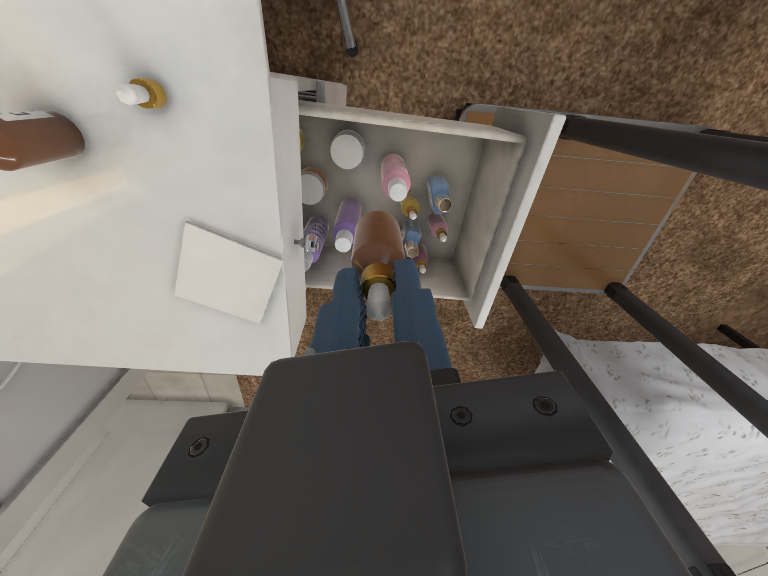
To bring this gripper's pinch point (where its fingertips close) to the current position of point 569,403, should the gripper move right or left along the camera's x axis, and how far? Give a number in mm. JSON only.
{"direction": "right", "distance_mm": 42}

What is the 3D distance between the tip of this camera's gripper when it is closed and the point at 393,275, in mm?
11

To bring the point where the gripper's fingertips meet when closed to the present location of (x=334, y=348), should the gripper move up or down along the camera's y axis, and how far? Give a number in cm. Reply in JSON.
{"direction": "down", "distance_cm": 2.2}

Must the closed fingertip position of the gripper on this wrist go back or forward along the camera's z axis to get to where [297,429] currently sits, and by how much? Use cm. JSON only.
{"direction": "back", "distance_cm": 11.4}

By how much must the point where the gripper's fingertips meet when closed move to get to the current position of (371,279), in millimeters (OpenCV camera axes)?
(-4, -3, -13)

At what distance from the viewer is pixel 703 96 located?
0.91 meters

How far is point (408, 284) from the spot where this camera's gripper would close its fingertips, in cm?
3.2

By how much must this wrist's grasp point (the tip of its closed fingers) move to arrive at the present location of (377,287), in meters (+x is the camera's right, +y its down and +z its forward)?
(-0.001, 0.001, -0.016)

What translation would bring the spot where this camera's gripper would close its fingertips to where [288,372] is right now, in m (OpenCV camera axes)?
(-0.015, 0.017, -0.104)

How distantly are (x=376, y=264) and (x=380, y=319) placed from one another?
3.3 cm

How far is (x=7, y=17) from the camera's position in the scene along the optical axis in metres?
0.19

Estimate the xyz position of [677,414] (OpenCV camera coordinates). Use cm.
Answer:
(91.1, 39.3, 92.0)

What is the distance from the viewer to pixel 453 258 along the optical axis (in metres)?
0.64

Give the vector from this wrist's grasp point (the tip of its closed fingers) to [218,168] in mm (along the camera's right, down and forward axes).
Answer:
(-134, -97, 86)

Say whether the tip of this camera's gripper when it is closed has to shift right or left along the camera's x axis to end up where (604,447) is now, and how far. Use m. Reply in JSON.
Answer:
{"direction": "right", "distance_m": 0.043}

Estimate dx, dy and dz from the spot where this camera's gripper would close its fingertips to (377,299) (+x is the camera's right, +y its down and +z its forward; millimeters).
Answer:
(-1, 6, -25)

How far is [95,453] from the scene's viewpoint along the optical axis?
4.589 ft

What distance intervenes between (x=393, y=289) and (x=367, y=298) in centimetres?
1.4

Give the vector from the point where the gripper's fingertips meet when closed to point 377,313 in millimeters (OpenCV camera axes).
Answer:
(-1, 12, -27)
